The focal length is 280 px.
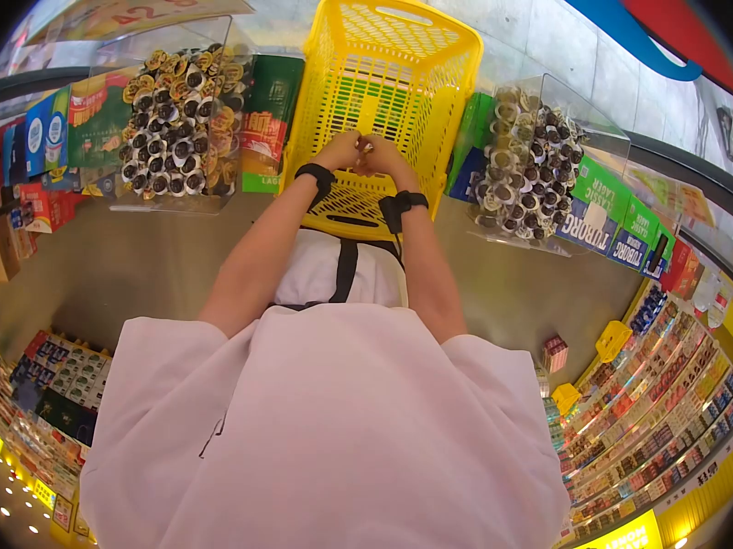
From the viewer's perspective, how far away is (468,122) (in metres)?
0.44

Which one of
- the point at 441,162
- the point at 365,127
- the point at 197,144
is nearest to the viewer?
the point at 197,144

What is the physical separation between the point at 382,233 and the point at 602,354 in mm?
2858

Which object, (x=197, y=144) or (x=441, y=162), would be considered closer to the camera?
(x=197, y=144)

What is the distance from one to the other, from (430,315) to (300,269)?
0.20 meters

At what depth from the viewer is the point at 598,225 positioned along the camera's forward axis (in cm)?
54.7

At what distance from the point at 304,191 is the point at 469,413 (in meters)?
0.35

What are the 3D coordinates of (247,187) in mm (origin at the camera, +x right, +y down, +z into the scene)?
(-475, -356, 1024)

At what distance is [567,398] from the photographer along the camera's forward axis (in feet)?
7.44

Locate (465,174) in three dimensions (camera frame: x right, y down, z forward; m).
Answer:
(0.184, -0.186, 0.478)

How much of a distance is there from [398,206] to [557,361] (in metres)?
2.25

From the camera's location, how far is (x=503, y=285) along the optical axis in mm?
2116

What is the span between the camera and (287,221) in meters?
0.37

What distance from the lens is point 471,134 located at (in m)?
0.44

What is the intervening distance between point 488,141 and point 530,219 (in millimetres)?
163

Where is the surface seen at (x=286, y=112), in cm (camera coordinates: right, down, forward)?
(-13.0, -27.0, 39.8)

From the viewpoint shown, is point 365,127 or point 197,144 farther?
point 365,127

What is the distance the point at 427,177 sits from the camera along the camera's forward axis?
55.2cm

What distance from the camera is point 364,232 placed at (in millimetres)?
557

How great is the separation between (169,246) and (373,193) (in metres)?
1.52

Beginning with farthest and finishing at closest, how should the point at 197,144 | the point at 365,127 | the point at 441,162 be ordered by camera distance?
the point at 365,127 > the point at 441,162 > the point at 197,144

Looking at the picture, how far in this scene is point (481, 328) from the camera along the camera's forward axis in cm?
227.8
